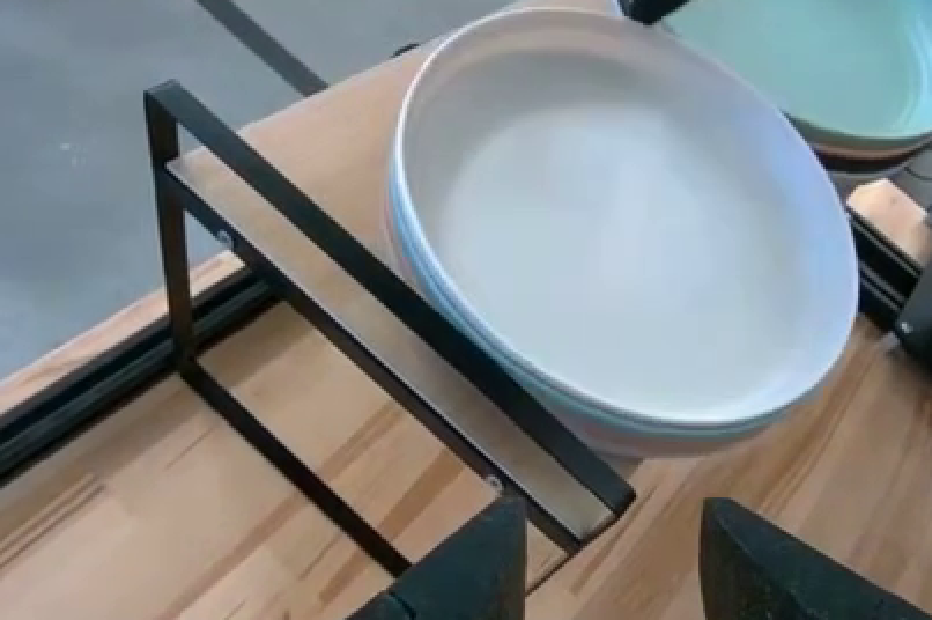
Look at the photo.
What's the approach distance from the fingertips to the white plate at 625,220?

20.7 cm along the approach axis.

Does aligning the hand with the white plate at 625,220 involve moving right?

yes

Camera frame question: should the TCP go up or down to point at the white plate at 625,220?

In the picture, up.

